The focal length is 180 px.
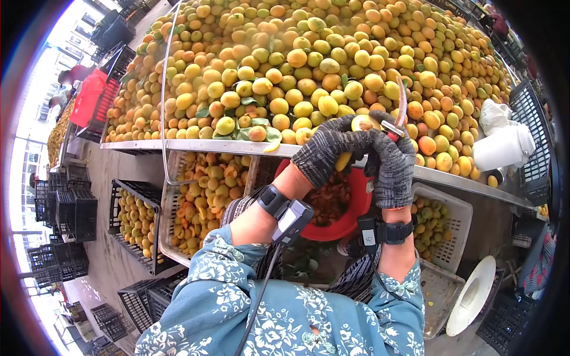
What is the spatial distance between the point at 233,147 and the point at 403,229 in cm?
35.3

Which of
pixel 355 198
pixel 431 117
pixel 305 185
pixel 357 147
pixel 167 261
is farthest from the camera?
pixel 167 261

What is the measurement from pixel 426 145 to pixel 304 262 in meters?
0.656

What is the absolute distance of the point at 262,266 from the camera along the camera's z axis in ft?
1.206

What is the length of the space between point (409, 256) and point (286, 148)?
30.5 cm

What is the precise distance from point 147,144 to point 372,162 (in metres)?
0.564

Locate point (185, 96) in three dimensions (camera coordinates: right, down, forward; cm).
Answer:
(-26.0, -24.4, 38.7)

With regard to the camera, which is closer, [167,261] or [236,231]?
[236,231]

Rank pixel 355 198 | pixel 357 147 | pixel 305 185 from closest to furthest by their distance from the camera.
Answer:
pixel 357 147 → pixel 305 185 → pixel 355 198

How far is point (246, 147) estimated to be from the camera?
1.194 ft

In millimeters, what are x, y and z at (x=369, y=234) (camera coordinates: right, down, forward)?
(146, 77, 282)

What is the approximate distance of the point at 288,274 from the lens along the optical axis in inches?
30.17

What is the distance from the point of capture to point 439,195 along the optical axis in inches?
18.49

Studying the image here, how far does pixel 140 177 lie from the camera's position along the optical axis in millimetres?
955

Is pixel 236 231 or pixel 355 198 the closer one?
pixel 236 231

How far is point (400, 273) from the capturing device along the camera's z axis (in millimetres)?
238

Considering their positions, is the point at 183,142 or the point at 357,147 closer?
the point at 357,147

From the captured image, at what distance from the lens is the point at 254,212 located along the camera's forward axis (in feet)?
0.950

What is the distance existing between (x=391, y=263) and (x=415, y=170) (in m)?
0.197

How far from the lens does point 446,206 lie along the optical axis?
545mm

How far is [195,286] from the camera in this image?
0.199 m

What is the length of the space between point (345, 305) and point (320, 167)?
25.8 cm

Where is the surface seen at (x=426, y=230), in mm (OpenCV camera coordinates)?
(583, 168, 563)
